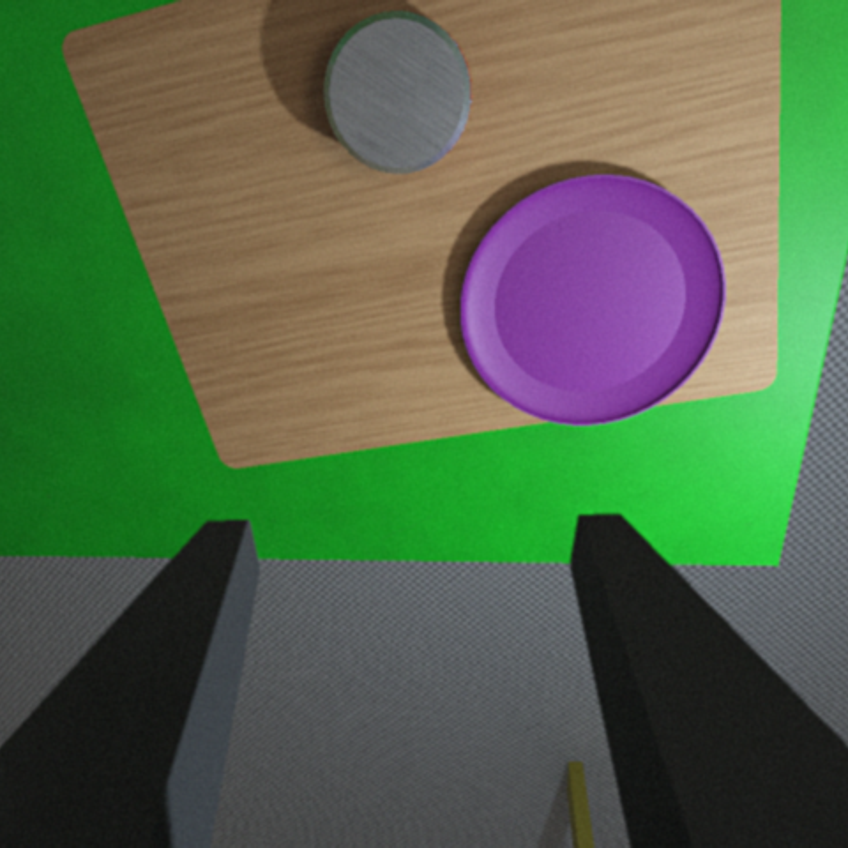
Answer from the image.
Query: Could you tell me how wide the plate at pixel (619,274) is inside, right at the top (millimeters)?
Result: 169
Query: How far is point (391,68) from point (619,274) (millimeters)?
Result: 193
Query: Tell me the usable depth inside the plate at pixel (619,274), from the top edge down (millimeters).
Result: 9
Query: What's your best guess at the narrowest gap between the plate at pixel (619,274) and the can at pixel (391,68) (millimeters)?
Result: 52
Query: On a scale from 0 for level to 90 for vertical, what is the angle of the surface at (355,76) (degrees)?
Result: 0
